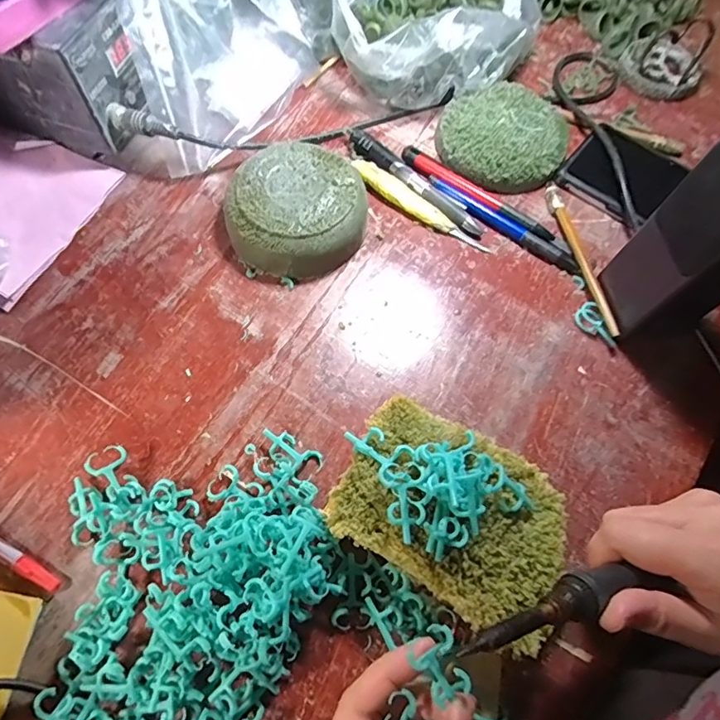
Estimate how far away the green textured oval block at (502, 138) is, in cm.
40.3
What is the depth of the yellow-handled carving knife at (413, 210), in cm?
38.5
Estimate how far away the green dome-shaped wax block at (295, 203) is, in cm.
36.4
